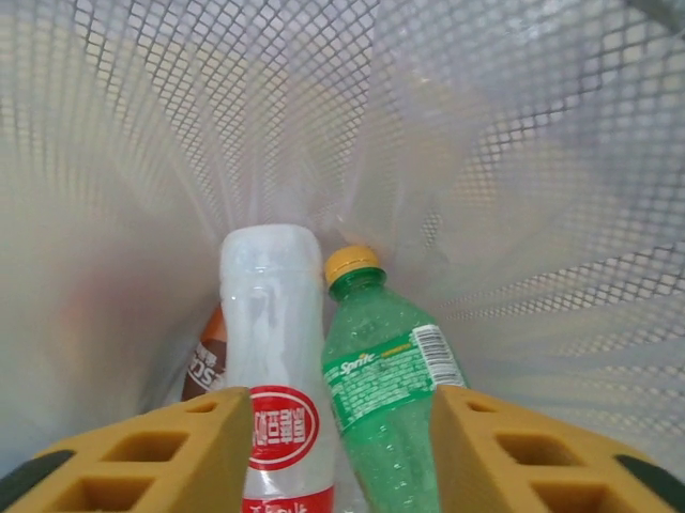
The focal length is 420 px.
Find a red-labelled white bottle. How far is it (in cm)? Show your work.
Position in the image: (272, 339)
Edges: (225, 375), (319, 366)
Apparent span = sqrt((319 - 225)^2 + (375 - 366)^2) = 94 px
True span: about 4.4 cm
Distance = focal length * true span / apparent span = 420 * 4.4 / 94 = 19.7 cm
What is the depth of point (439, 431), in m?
0.09
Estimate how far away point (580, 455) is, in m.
0.06
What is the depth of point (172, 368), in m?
0.30
